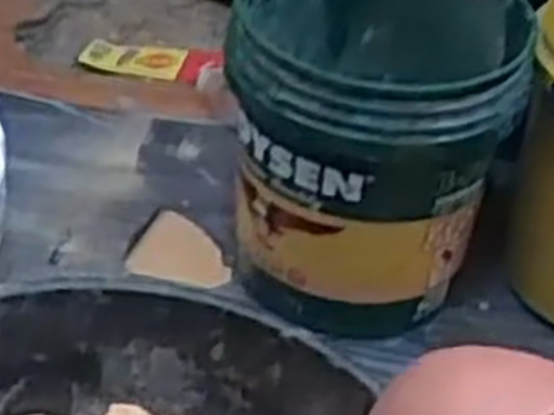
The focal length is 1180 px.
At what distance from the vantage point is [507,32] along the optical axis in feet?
3.97

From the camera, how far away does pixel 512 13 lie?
3.865 ft

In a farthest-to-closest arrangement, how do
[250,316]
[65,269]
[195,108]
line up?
1. [195,108]
2. [65,269]
3. [250,316]

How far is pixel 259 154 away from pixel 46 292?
0.26 m

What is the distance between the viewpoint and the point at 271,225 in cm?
118.2

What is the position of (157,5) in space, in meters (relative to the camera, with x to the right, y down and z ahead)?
(-0.174, -0.292, 1.714)

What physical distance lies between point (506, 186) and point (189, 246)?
404mm

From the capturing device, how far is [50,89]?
1.58m

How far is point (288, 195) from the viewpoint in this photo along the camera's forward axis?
114.1 centimetres

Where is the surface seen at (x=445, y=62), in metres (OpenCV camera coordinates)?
(0.181, -0.156, 1.274)

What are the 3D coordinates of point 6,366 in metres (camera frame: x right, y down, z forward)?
(-0.239, 0.140, 1.031)

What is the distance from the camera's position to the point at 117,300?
1031mm

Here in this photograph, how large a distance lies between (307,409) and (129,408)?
0.543 ft

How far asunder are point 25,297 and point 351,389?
29.2 cm

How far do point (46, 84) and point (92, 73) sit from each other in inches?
2.51

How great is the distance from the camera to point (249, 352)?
3.406 ft

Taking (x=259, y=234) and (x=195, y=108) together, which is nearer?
(x=259, y=234)

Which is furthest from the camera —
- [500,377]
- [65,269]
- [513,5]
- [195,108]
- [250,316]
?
[195,108]

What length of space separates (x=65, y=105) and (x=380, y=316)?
52.8 centimetres

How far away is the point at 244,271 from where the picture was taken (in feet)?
4.18

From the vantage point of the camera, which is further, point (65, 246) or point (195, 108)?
point (195, 108)

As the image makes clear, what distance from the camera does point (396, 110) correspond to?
1.03 meters

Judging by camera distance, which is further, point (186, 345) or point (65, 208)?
point (65, 208)
